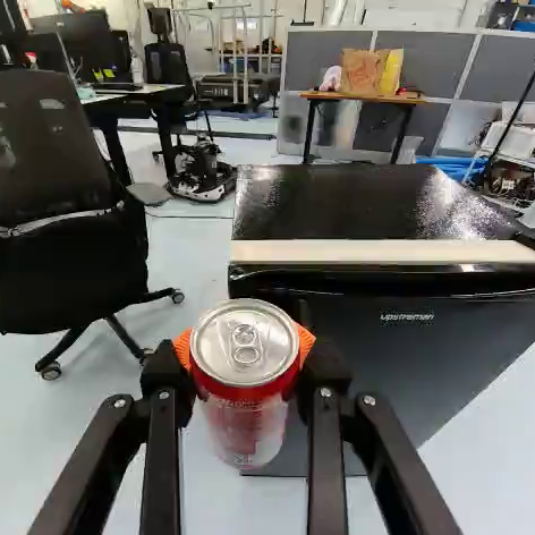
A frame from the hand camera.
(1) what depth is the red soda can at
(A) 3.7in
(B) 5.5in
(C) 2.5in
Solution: B
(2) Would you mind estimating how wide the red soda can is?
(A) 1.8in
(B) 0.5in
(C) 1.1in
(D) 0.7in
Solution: A
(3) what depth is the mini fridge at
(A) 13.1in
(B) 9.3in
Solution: A
